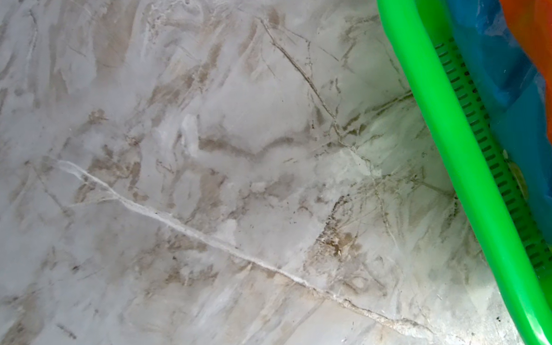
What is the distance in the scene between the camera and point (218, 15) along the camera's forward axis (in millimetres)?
254

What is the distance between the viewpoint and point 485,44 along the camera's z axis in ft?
0.471

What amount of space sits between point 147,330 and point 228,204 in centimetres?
10.0

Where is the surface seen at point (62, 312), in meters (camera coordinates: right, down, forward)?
(-0.146, 0.094, 0.250)

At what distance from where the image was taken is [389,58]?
225 millimetres

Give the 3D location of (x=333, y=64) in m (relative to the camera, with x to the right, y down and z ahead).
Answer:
(0.044, -0.075, 0.232)

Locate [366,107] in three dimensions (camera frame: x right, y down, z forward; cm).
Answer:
(6.7, -4.5, 22.4)

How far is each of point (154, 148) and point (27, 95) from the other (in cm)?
10.1

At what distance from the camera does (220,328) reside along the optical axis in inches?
8.92

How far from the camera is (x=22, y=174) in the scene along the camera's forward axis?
0.879ft

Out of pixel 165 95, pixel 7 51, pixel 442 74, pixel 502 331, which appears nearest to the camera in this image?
pixel 442 74

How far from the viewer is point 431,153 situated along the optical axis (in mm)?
210

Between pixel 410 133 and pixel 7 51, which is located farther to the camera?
pixel 7 51

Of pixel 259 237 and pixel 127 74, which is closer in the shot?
pixel 259 237

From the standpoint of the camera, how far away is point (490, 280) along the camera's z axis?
0.192 metres

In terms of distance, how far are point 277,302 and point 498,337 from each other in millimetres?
159

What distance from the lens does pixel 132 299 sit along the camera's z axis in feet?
0.792

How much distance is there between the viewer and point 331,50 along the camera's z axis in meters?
0.234

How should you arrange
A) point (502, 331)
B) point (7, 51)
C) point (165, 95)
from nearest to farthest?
point (502, 331)
point (165, 95)
point (7, 51)

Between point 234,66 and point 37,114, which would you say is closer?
point 234,66

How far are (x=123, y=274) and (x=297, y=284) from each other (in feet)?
0.406

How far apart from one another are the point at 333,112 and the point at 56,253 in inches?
8.64
